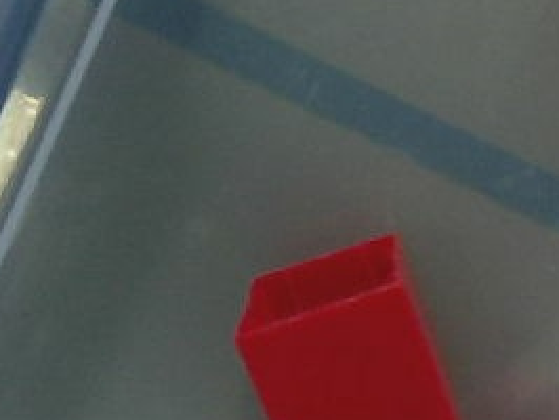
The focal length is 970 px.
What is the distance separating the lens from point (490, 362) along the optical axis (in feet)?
0.640

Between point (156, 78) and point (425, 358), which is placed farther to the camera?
point (156, 78)

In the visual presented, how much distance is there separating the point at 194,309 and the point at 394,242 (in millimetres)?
43

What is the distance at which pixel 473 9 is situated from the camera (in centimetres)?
17.8

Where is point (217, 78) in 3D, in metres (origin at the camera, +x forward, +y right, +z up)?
(0.186, -0.012, 0.025)

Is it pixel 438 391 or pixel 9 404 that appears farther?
pixel 9 404

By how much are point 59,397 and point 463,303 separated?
0.282ft

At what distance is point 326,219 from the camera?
0.625ft

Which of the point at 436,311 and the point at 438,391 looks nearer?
the point at 438,391

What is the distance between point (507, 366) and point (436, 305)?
19 mm

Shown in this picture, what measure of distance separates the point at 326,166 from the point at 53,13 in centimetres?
5.9

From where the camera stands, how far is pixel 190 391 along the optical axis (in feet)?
0.663

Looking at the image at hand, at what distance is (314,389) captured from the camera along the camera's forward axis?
16.9 centimetres

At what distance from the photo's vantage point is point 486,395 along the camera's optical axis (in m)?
0.197

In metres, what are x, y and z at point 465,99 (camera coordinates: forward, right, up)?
(0.183, 0.035, 0.021)

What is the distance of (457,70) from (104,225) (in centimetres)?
7.5

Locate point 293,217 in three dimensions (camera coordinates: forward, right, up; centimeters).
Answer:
(19.1, 0.3, -0.1)

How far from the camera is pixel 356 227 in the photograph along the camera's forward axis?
191 millimetres

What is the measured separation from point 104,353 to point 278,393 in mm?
48

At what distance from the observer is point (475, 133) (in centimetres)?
18.4

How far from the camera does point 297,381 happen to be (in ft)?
0.554
